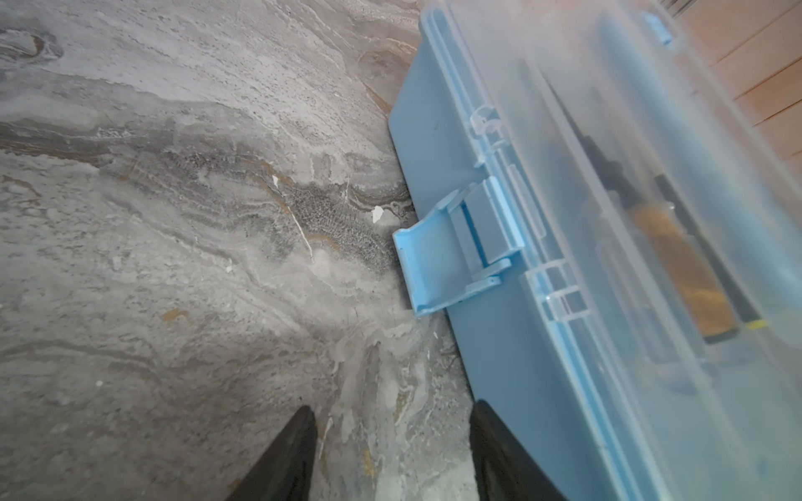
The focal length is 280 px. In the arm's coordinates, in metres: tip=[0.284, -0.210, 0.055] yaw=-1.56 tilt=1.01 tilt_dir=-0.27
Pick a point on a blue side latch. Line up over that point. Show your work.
Blue side latch: at (437, 264)
Where the gripper would land: (351, 420)
Offset right in the picture ≈ 0.037 m
Offset up in the picture ≈ 0.071 m
Picture right, in the arm's axes = (cos(yaw), sin(yaw)) = (cos(-1.56), sin(-1.56)) = (0.011, -1.000)
Picture up, in the arm's axes = (-sin(yaw), cos(yaw)) = (1.000, 0.011)
Move = offset right × picture right + offset up × picture up = 0.037 × (0.011, -1.000) + 0.071 × (1.000, 0.011) = (0.071, -0.036) m
New position = tip + move = (0.284, -0.210) + (0.071, -0.036) = (0.355, -0.246) m
Distance to move = √(0.071² + (-0.036)²) = 0.080 m
Lined up before moving (within 0.02 m)? 0.080 ≥ 0.02, so no
